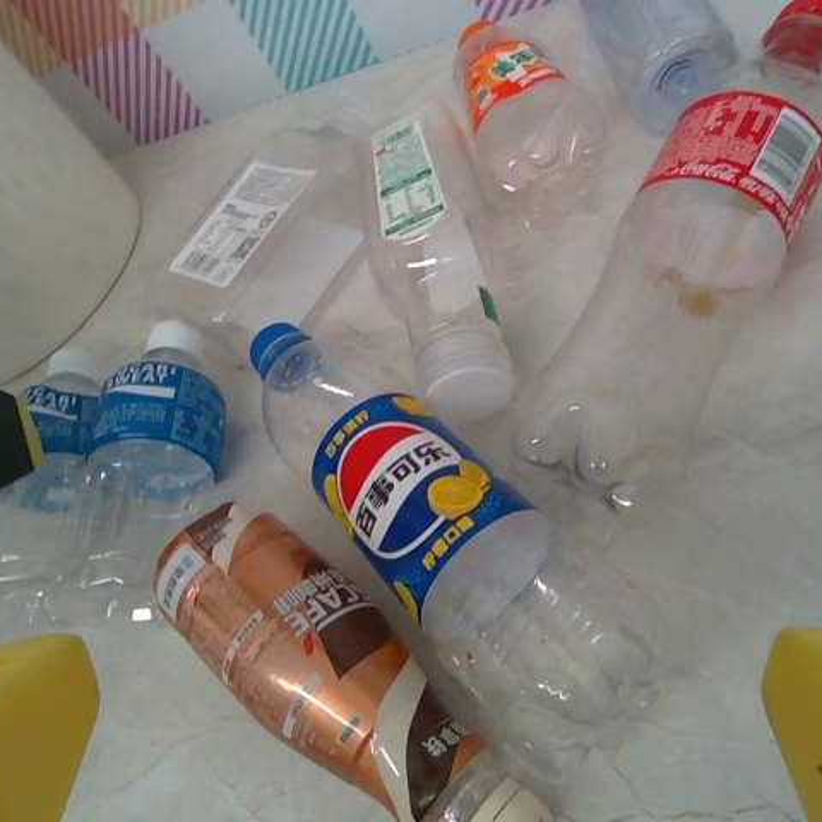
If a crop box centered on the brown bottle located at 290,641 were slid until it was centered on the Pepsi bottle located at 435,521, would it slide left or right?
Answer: right
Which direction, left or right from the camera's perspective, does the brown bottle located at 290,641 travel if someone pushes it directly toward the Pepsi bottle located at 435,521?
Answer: right
